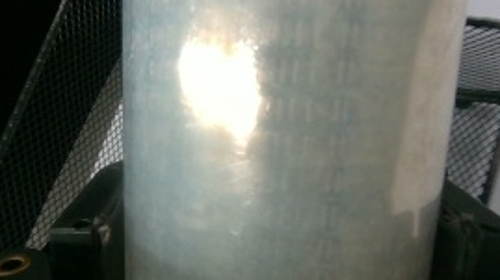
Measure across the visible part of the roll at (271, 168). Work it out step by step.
True span ≈ 5.5 cm
Opposite edges: (125, 168), (443, 168)
Span in the image = 443 - 125 = 318 px
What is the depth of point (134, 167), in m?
0.07
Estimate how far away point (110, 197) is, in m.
0.08
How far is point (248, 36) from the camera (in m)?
0.06
